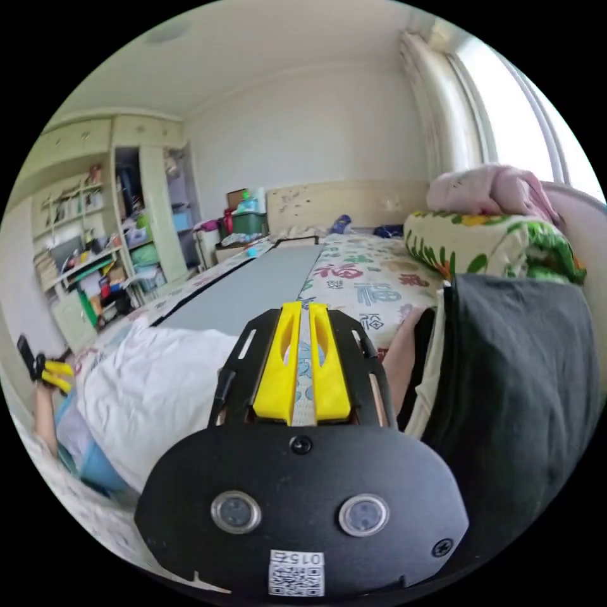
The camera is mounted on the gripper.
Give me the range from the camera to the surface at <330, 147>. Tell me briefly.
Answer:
Roughly 1.89 m.
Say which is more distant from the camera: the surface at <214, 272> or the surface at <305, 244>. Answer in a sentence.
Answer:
The surface at <305, 244> is the more distant one.
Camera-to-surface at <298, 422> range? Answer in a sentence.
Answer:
The depth is 0.27 m.
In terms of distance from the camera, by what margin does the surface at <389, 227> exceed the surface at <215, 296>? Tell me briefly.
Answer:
Roughly 1.14 m.
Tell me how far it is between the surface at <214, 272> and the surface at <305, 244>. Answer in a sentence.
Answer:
It comes to 0.93 m.
